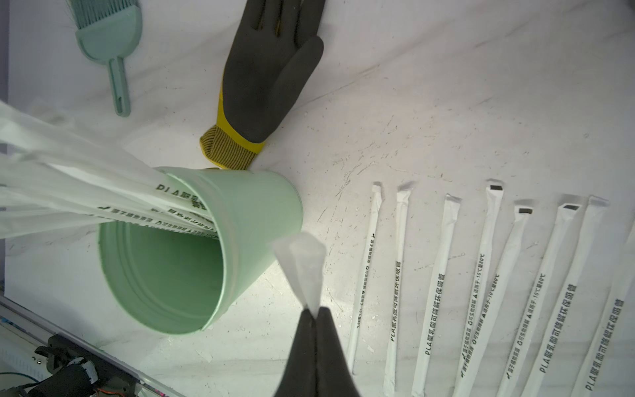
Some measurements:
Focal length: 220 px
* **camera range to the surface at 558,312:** 22.4 cm
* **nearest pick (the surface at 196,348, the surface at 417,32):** the surface at 417,32
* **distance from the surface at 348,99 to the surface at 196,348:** 39.7 cm
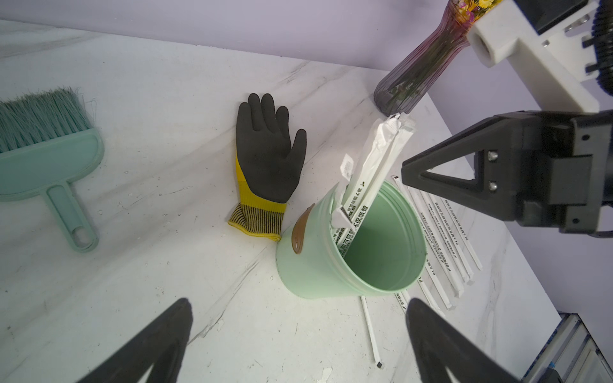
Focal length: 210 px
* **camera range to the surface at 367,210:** 20.7 cm
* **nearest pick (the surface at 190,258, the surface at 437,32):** the surface at 190,258
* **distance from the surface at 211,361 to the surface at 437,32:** 60.9 cm
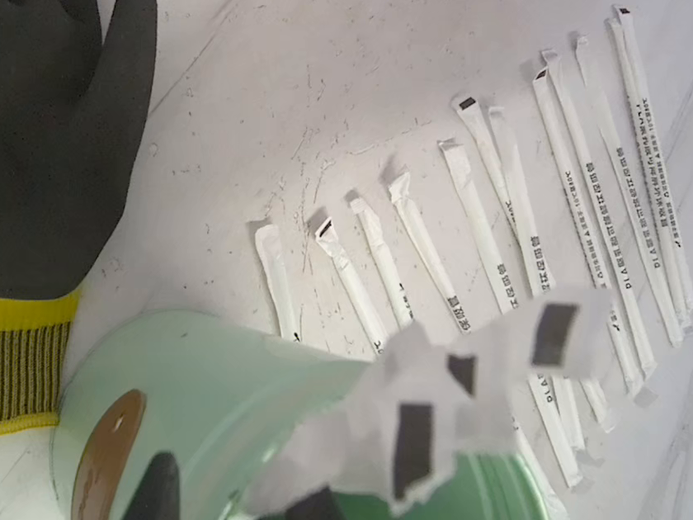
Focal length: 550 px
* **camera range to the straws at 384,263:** 32.7 cm
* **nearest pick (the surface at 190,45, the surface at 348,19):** the surface at 190,45
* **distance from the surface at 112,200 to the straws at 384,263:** 16.0 cm
